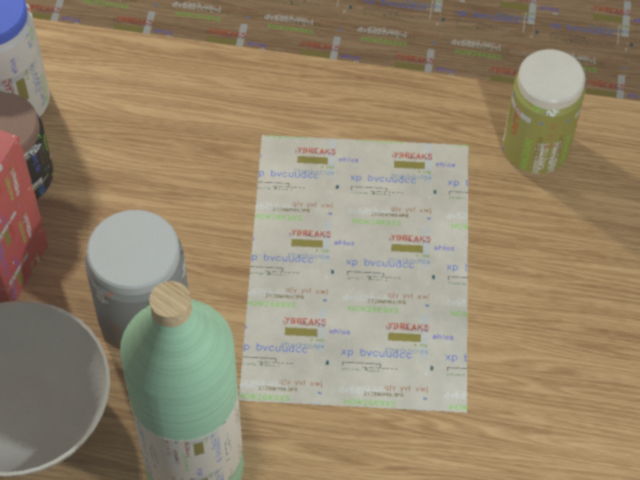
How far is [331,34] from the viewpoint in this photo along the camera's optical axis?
2579mm

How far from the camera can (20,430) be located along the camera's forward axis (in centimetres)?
142.8

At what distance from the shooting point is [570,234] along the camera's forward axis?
1545 mm

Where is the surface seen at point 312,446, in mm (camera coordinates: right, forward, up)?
(-7, 1427, -187)

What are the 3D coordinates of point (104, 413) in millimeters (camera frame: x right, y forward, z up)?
(-197, 1442, -159)

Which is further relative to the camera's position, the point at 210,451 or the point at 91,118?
the point at 91,118

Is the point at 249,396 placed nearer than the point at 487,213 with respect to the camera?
Yes

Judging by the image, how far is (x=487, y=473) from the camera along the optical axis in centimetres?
141.5

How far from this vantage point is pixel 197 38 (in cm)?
257.2

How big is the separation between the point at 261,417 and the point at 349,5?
1297 millimetres

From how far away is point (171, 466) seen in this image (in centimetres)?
131.0

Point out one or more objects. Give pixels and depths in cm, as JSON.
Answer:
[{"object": "bottle", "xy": [183, 388], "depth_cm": 119.0}]

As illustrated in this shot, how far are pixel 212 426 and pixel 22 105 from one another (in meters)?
0.420

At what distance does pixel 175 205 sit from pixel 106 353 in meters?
0.173

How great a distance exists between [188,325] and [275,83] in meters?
0.525

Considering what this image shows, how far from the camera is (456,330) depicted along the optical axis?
1.489 metres

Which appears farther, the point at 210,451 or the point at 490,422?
the point at 490,422

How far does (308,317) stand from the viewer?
1495 millimetres
